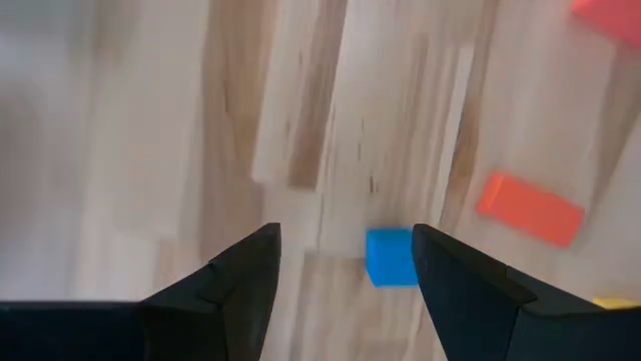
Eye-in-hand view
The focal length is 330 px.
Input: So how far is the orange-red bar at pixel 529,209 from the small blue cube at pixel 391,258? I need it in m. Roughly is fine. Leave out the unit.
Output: 0.10
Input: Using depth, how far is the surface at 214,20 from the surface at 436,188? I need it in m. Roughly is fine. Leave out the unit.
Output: 0.18
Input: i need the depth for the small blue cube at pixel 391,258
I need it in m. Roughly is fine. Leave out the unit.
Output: 0.20
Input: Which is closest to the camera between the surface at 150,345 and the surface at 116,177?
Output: surface at 150,345
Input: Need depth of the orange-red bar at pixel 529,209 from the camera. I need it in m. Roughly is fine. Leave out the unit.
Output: 0.21
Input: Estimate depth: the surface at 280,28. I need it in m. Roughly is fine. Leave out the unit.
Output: 0.21
